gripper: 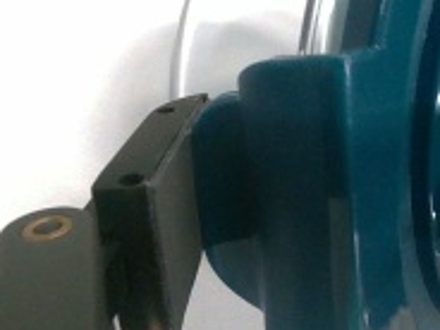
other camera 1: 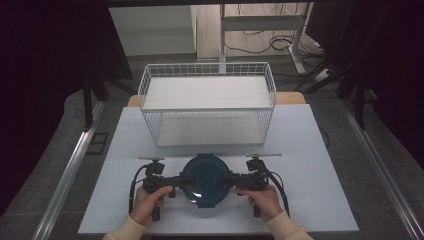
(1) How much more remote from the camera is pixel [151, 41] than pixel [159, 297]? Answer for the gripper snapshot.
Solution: Around 8.1 cm deeper.
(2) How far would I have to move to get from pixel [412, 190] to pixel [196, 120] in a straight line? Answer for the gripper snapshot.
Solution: About 4.2 cm, straight-line.
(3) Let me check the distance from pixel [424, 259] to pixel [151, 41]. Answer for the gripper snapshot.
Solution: Approximately 10.6 cm.
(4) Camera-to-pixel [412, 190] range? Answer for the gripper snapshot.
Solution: Its depth is about 9.2 cm.
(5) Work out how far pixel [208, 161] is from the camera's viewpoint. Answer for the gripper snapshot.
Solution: About 9.8 cm from the camera.
